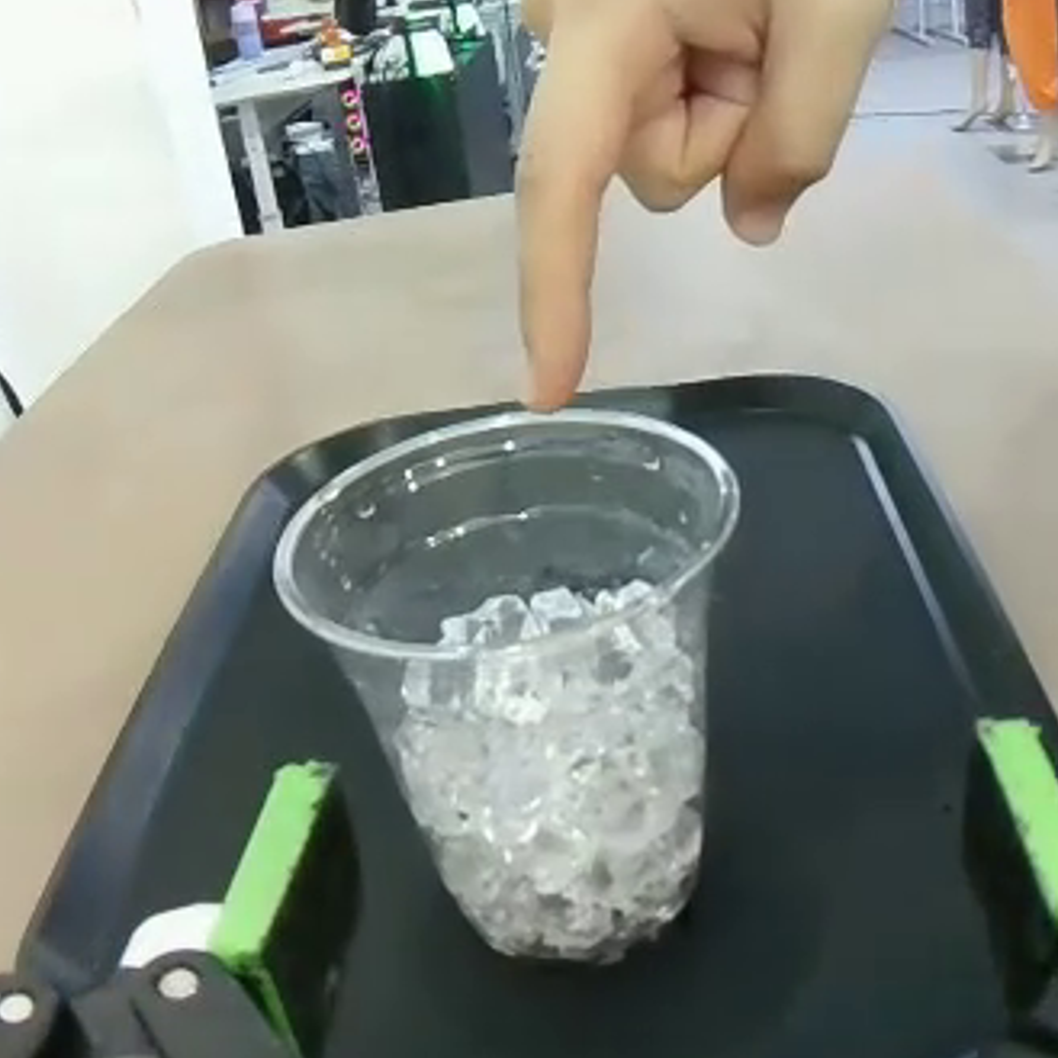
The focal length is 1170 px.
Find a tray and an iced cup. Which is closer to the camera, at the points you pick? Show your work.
Tray: at (818, 985), depth ≈ 21.7 cm
Iced cup: at (496, 577), depth ≈ 24.4 cm
Depths: 21.7 < 24.4
Closer to the camera: tray
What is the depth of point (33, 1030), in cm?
8.6
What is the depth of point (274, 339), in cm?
67.0
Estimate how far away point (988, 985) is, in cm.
20.6
